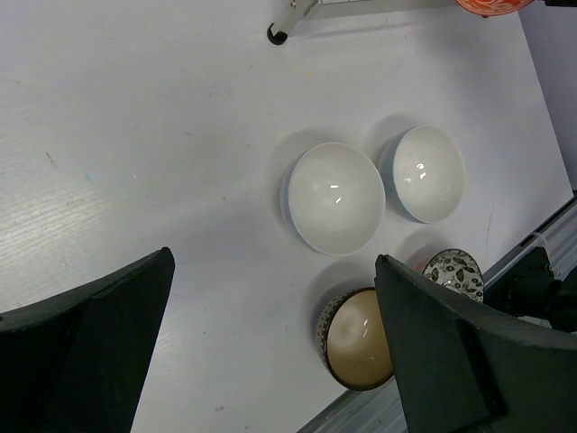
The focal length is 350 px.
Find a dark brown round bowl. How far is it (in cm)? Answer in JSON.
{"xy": [352, 338], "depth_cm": 43.3}
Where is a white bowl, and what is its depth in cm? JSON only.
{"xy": [335, 184], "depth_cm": 41.7}
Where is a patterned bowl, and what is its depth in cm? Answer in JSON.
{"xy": [453, 270], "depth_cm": 48.1}
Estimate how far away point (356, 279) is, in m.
0.45
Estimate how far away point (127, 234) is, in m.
0.34
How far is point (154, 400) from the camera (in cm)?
34.5
